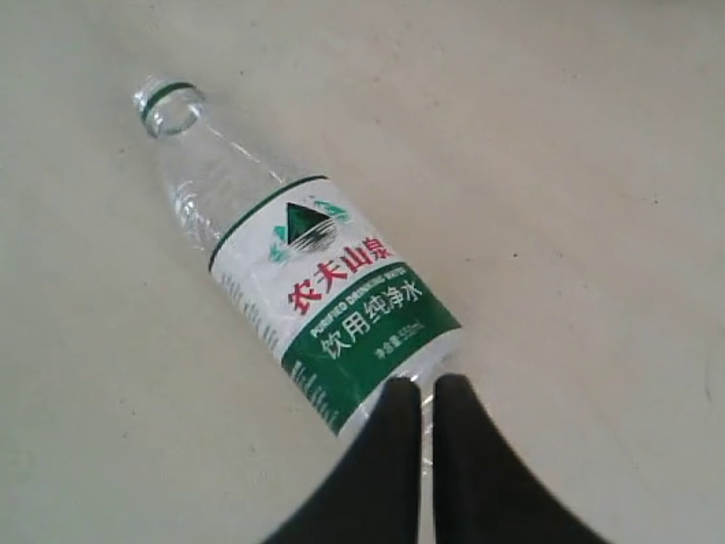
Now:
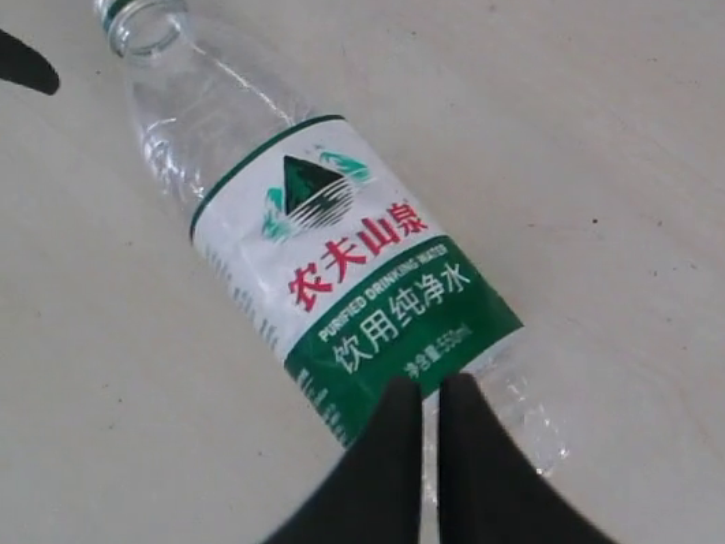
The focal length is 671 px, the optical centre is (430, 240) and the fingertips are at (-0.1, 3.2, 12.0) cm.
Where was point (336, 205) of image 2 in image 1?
[325, 237]
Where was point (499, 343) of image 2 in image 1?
[443, 335]
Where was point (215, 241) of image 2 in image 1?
[230, 268]
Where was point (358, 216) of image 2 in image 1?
[341, 245]
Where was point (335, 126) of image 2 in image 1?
[322, 183]
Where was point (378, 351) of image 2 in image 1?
[355, 342]
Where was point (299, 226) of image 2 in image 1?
[297, 252]
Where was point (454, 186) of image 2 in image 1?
[409, 229]
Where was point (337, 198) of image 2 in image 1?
[326, 233]
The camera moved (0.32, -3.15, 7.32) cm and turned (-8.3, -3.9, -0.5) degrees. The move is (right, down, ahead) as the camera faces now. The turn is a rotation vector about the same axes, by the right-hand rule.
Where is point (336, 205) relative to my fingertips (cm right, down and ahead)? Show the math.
In image 1: (325, 237)
Lens distortion: small
Corrected for the turn = (325, 237) rotated by (8.3, 3.9, 0.5) degrees = (371, 139)
Shift in y = 139 - 205 = -66 px
Pixels from centre = 139 - 240 = -101 px
Depth = (focal length × move down - pixels from centre × move ahead) / shift = (671 × (-3.15) - (-101) × 7.32) / (-66) = (-2113.65 - (-739.32)) / (-66) = -1374.33 / (-66) = 20.8 cm
Right of the camera = (x - centre x) × depth / focal length = (336 - 430) × 20.8 / 671 = -2.9 cm
Down from the camera = (y - centre y) × depth / focal length = (205 - 240) × 20.8 / 671 = -1.1 cm
From the fingertips = (right, down, depth) - fingertips = (-2.9, -1.1, 20.8) - (-0.1, 3.2, 12.0) = (-2.8, -4.3, 8.8) cm
Between the fingers? no
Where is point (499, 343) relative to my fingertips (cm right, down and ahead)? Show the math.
In image 1: (443, 335)
Lens distortion: small
Corrected for the turn = (443, 335) rotated by (8.3, 3.9, 0.5) degrees = (488, 238)
Shift in y = 238 - 343 = -105 px
Pixels from centre = 238 - 240 = -2 px
Depth = (focal length × move down - pixels from centre × move ahead) / shift = (671 × (-3.15) - (-2) × 7.32) / (-105) = (-2113.65 - (-14.64)) / (-105) = -2099.01 / (-105) = 20.0 cm
Right of the camera = (x - centre x) × depth / focal length = (499 - 430) × 20.0 / 671 = 2.1 cm
Down from the camera = (y - centre y) × depth / focal length = (343 - 240) × 20.0 / 671 = 3.1 cm
From the fingertips = (right, down, depth) - fingertips = (2.1, 3.1, 20.0) - (-0.1, 3.2, 12.0) = (2.2, -0.1, 8.0) cm
Between the fingers? no
